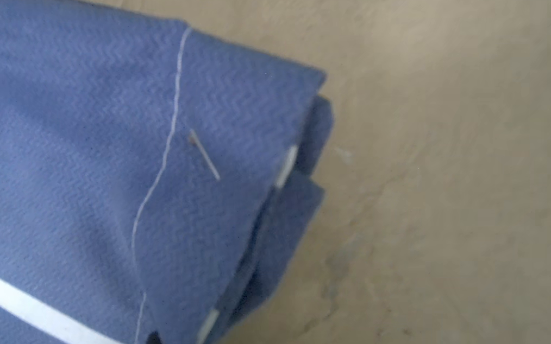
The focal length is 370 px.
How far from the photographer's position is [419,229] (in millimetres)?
110

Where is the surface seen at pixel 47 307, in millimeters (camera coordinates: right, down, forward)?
(-69, 39, 100)

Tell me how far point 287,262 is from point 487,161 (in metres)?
0.05

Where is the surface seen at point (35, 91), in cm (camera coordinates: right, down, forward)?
(-6.8, -2.1, 9.0)

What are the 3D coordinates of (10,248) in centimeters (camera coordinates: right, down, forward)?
(-8.0, 2.2, 9.7)

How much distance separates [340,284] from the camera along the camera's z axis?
112 mm

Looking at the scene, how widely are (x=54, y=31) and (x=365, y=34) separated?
0.08 metres

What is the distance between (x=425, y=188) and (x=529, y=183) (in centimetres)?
2.2

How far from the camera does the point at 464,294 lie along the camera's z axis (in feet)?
0.36

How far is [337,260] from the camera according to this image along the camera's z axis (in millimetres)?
111

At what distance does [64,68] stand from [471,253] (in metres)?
0.12

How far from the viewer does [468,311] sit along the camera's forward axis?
0.366ft

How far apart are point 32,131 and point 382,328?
0.364 ft

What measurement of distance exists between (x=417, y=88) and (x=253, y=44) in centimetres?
4.3

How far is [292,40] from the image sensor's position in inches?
4.14

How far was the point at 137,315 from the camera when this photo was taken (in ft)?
0.34

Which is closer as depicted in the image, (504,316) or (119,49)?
(119,49)

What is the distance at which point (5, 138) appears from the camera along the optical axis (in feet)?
0.30

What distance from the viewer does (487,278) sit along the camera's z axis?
111mm
